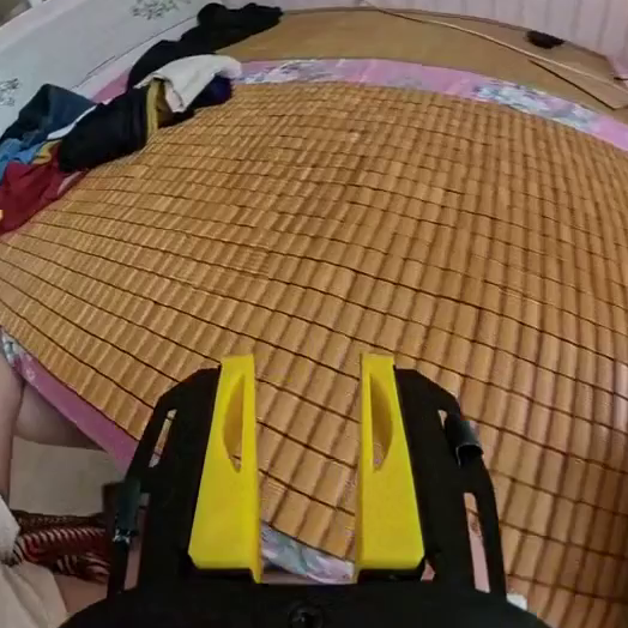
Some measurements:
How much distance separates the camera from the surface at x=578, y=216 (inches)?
15.4 in, roughly.
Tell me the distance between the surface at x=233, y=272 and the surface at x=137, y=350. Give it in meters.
I get 0.150 m.
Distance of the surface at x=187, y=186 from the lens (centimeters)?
52.8 cm.
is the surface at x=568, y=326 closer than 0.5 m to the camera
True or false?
True
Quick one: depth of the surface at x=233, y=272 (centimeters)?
It's roughly 40.4 cm from the lens.
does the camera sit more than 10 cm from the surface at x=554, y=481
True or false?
True
